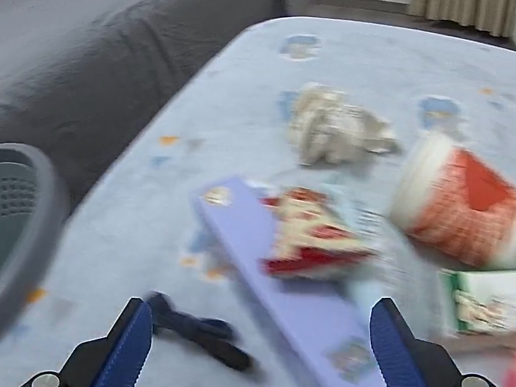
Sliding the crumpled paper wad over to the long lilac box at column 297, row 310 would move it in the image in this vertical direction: down.
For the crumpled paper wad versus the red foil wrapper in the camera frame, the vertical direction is up.
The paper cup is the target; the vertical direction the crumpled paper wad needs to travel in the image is down.
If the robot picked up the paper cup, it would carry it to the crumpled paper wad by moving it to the left in the frame.
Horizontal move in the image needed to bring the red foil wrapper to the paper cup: right.
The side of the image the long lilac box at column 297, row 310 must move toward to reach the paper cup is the right.
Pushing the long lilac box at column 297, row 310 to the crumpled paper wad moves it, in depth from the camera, farther
